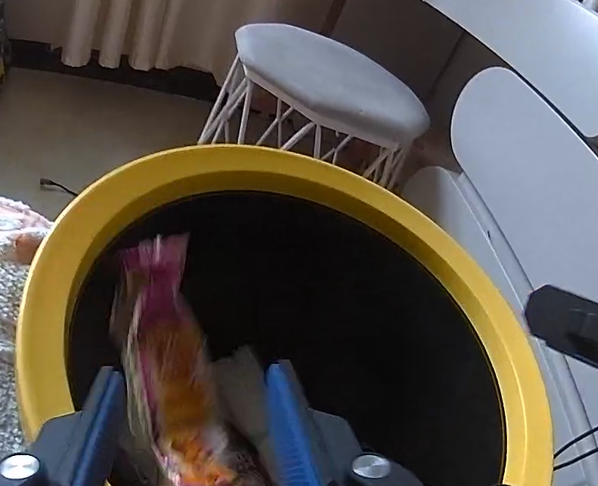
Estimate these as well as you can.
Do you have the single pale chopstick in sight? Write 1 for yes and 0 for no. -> 0
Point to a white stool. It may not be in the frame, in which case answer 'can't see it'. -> 330,93
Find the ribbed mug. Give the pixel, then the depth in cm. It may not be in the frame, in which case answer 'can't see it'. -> can't see it
